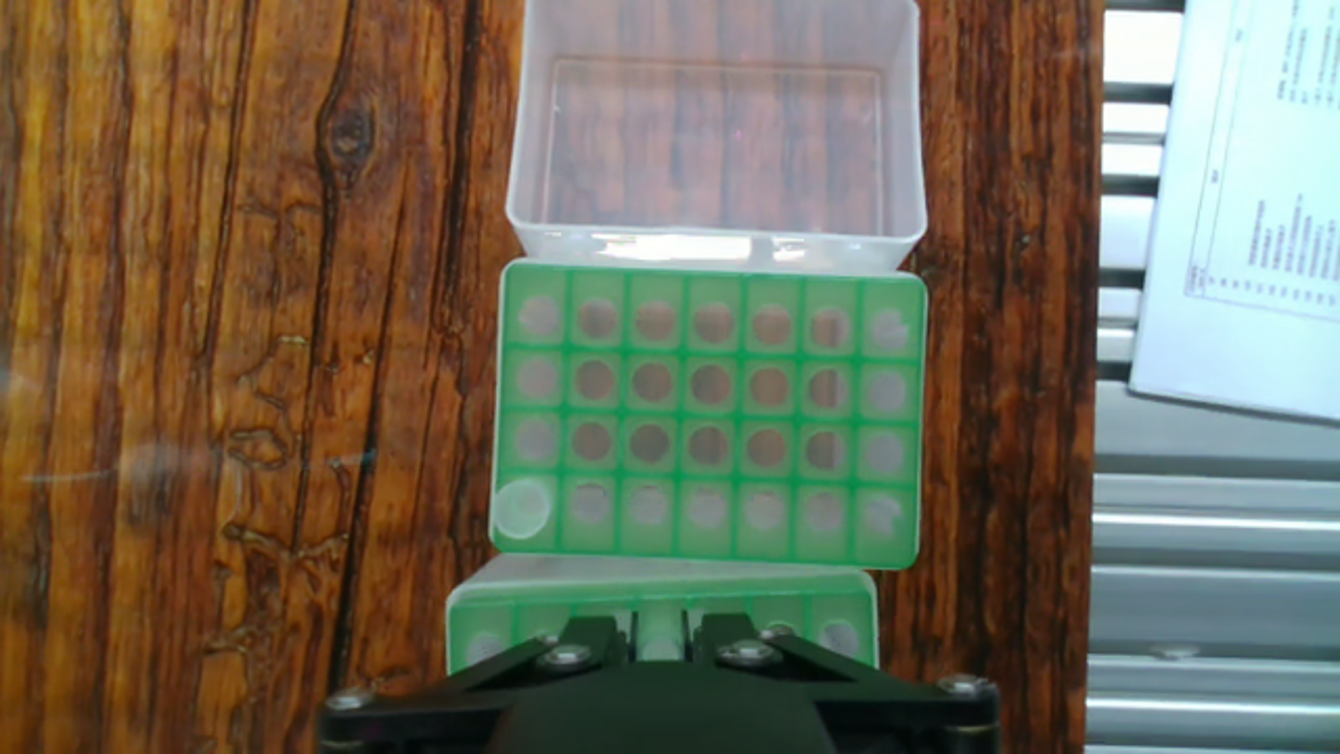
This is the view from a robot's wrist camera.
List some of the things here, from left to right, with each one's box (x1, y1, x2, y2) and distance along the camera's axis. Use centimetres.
- green tube rack box: [490, 260, 925, 570]; 26.8 cm
- white printed paper: [1131, 0, 1340, 419]; 40.3 cm

